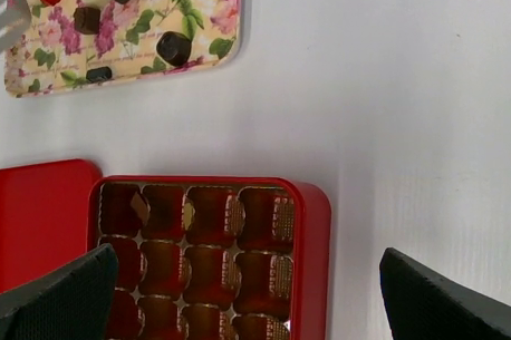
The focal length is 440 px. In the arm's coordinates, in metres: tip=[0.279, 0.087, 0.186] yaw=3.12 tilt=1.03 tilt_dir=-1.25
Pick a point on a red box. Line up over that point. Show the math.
Red box: at (200, 304)
Where the gripper would land: (372, 244)
Gap right in the picture ≈ -0.117 m
Gap up in the picture ≈ -0.047 m
Picture right, in the arm's axes = (cos(yaw), sin(yaw)) = (cos(3.12), sin(3.12)) = (-1.000, 0.022)
Picture up, in the arm's axes = (-sin(yaw), cos(yaw)) = (-0.022, -1.000)
Move = gap right × picture right + gap up × picture up = -0.117 × (-1.000, 0.022) + (-0.047) × (-0.022, -1.000) = (0.118, 0.044) m
Goal = tip + move = (0.279, 0.087) + (0.118, 0.044) = (0.397, 0.131) m
Length of the move = √(0.118² + 0.044²) = 0.126 m
Lined up before the move (within 0.02 m)? 0.126 ≥ 0.02, so no
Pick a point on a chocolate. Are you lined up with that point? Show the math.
Chocolate: at (175, 45)
Where the gripper would land: (372, 244)
Gap right in the picture ≈ -0.157 m
Gap up in the picture ≈ 0.164 m
Picture right, in the arm's axes = (cos(yaw), sin(yaw)) = (cos(3.12), sin(3.12)) = (-1.000, 0.022)
Picture up, in the arm's axes = (-sin(yaw), cos(yaw)) = (-0.022, -1.000)
Move = gap right × picture right + gap up × picture up = -0.157 × (-1.000, 0.022) + 0.164 × (-0.022, -1.000) = (0.153, -0.167) m
Goal = tip + move = (0.279, 0.087) + (0.153, -0.167) = (0.432, -0.080) m
Length of the move = √(0.153² + (-0.167)²) = 0.226 m
Lined up (within 0.02 m)? 0.226 ≥ 0.02, so no
